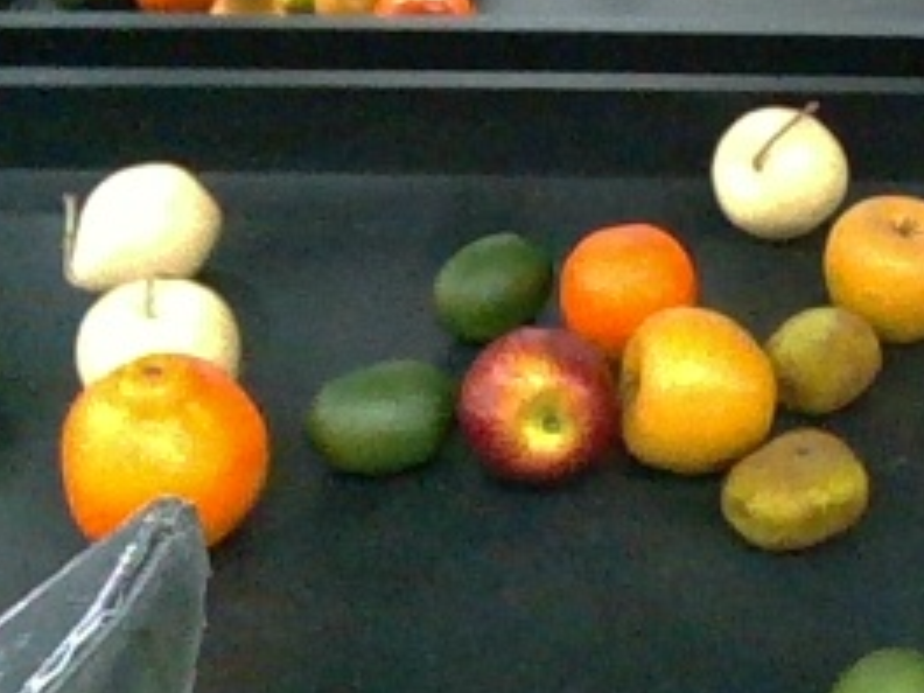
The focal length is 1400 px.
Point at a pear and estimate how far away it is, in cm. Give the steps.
Position in the image: (145, 222)
Endpoints: (66, 236), (218, 210)
Apparent size = √((218 - 66)² + (236 - 210)²) = 154 px
Physical size ≈ 9.1 cm
Distance from the camera = focal length · physical size / apparent size = 1400 · 9.1 / 154 = 82.7 cm
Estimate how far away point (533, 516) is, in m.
0.700
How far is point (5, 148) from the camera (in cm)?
99.3
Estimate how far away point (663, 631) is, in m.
0.636
